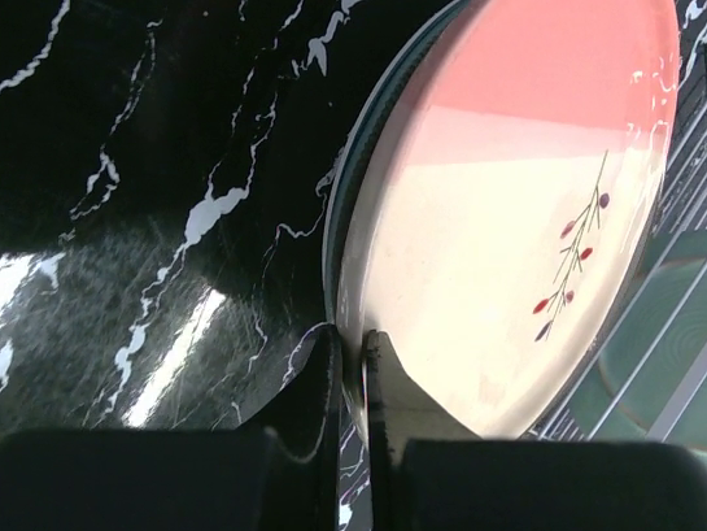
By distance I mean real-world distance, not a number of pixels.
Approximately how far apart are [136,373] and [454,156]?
0.461 feet

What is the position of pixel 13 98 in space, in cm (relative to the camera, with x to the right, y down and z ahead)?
(-8.9, -4.4, 13.5)

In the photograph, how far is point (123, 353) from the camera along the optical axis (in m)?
0.185

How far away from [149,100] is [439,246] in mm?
104

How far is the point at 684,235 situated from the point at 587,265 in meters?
0.180

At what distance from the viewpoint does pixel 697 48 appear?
382 millimetres

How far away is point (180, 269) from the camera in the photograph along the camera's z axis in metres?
0.186

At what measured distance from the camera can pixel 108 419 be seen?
0.192 meters

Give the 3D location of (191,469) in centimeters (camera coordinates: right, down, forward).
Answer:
(-1.0, 1.3, 3.3)

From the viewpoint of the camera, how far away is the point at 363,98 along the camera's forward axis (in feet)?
0.674

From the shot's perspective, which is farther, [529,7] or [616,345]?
[616,345]

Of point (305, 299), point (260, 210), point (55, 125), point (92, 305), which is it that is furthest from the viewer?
point (305, 299)

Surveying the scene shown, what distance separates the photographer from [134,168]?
0.161 metres

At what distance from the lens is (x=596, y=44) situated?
180 millimetres

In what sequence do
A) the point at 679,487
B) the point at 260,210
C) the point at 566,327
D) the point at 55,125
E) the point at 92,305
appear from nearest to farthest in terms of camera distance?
the point at 679,487 → the point at 55,125 → the point at 92,305 → the point at 260,210 → the point at 566,327

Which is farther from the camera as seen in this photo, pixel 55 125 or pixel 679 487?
pixel 55 125

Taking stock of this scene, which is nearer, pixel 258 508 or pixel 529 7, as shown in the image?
pixel 258 508

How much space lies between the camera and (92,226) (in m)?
0.160

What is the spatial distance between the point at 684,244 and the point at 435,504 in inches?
16.11

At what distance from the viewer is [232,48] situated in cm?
16.5

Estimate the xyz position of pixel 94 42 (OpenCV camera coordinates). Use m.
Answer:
(-0.072, -0.062, 0.141)

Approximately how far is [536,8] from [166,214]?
0.447 feet
